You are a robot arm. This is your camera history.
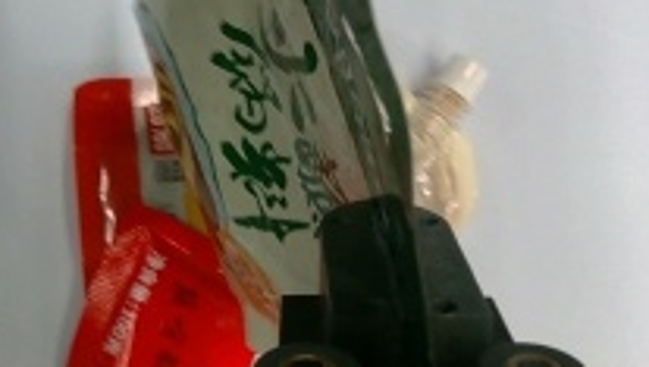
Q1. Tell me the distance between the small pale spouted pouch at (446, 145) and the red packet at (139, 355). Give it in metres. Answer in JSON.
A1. {"result_m": 0.148}

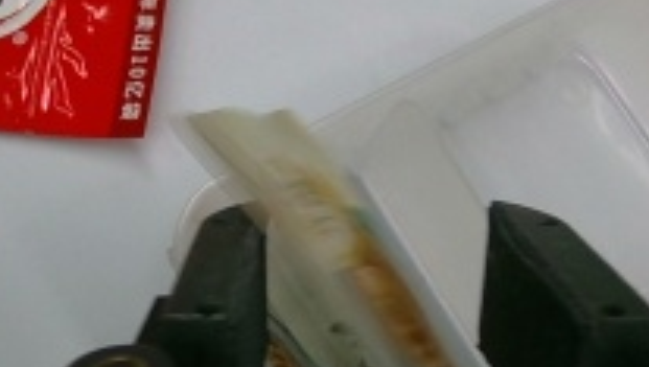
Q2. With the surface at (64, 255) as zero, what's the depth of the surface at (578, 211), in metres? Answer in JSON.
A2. {"result_m": 0.051}

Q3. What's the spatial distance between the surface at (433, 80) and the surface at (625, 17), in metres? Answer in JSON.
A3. {"result_m": 0.085}

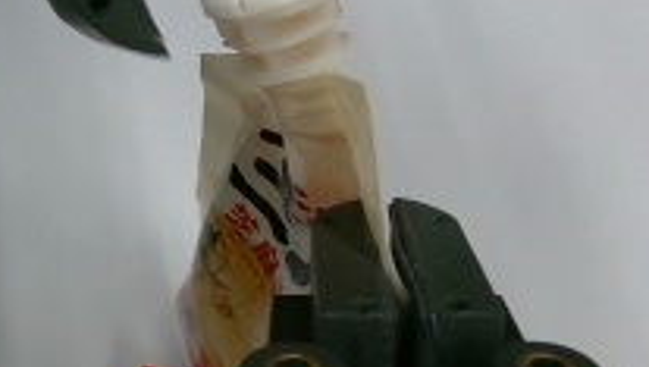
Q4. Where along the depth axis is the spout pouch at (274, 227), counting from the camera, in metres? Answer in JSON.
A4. {"result_m": 0.125}

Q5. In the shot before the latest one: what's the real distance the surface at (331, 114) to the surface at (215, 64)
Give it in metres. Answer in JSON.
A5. {"result_m": 0.051}

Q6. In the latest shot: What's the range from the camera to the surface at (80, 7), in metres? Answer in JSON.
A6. {"result_m": 0.098}

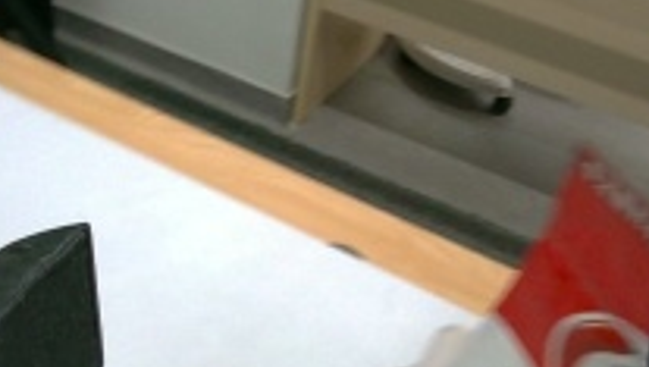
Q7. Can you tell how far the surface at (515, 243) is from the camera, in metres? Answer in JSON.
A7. {"result_m": 1.531}

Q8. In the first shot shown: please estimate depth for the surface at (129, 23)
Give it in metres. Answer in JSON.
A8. {"result_m": 0.263}

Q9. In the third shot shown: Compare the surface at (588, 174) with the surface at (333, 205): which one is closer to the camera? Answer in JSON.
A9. {"result": "surface at (333, 205)"}

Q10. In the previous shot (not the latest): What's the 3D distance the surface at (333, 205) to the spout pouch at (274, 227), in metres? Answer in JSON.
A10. {"result_m": 0.025}

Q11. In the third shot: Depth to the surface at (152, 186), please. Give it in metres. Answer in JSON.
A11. {"result_m": 0.283}

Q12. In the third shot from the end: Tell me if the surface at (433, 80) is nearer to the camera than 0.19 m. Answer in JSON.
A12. {"result": false}

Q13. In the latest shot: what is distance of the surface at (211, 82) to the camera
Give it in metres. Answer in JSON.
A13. {"result_m": 1.803}

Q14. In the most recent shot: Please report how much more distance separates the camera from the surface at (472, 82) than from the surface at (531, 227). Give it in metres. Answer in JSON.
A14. {"result_m": 0.357}

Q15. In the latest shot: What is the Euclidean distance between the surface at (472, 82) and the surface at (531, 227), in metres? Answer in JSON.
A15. {"result_m": 0.529}

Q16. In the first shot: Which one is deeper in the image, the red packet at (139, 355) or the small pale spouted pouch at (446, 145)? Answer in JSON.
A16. {"result": "small pale spouted pouch"}

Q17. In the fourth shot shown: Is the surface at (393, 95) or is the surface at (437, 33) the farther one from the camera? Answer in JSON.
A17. {"result": "surface at (393, 95)"}

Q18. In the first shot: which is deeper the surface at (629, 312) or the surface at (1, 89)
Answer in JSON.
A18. {"result": "surface at (629, 312)"}

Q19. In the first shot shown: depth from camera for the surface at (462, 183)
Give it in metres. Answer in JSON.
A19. {"result_m": 0.290}

